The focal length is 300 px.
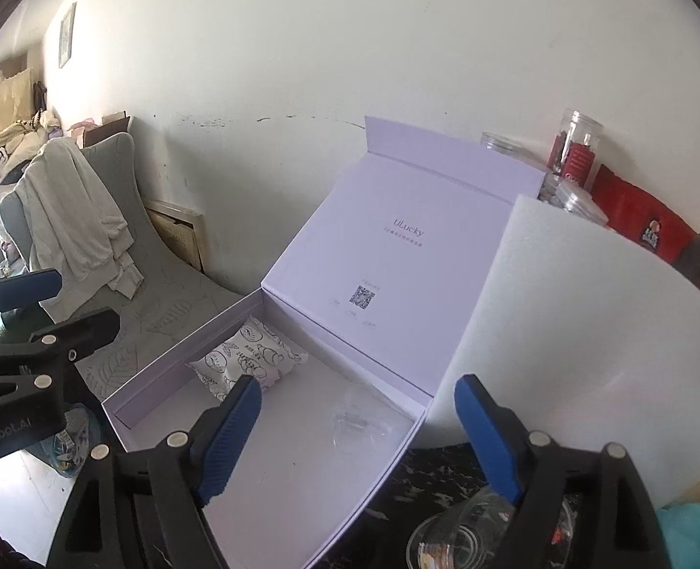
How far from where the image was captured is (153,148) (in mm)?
700

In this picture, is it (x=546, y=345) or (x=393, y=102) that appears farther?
(x=393, y=102)

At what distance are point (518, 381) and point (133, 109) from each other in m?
1.135

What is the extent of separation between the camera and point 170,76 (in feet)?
1.724

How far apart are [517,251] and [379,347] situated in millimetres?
161

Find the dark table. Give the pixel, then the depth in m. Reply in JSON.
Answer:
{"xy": [438, 475], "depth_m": 0.237}

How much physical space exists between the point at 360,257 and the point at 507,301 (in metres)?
0.177

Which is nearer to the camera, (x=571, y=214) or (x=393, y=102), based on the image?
(x=571, y=214)

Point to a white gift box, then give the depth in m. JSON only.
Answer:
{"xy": [282, 485], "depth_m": 0.217}

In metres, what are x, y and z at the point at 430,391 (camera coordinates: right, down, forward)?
(0.071, 0.094, 0.245)

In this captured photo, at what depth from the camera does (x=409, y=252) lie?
0.986 feet

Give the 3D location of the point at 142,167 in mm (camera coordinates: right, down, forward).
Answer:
(-699, -399, 775)

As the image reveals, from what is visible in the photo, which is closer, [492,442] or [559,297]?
[492,442]

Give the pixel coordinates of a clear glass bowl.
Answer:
[462, 548]

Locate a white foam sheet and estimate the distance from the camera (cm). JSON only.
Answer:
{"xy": [579, 339], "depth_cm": 15.5}

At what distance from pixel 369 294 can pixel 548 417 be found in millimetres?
212

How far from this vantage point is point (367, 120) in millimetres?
336

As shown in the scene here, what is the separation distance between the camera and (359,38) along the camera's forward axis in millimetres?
350

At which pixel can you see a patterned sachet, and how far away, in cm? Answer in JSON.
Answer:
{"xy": [248, 363], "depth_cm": 26.3}

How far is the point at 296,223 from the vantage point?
2.029ft

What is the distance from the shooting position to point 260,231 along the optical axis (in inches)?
26.83

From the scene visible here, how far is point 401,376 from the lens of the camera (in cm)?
25.7
